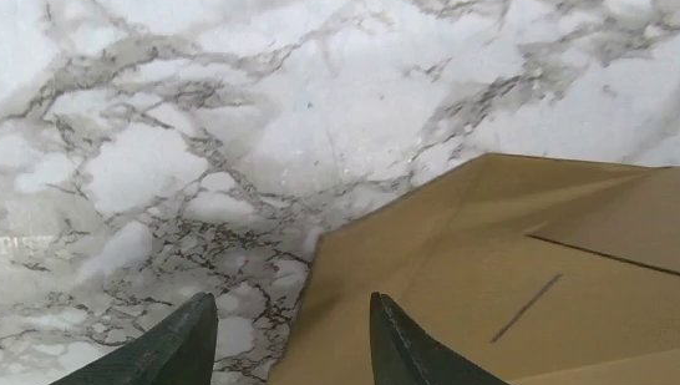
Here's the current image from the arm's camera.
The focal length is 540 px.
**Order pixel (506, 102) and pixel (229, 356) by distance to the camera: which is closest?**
Pixel (229, 356)

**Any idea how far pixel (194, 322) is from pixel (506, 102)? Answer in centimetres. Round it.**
28 cm

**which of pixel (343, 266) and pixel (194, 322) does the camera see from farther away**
Pixel (343, 266)

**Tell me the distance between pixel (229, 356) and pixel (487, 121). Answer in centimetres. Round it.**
21 cm

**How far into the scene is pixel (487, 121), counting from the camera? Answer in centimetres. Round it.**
34 cm

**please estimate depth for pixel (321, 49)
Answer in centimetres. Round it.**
31 cm

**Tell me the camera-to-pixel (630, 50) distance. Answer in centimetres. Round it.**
39 cm

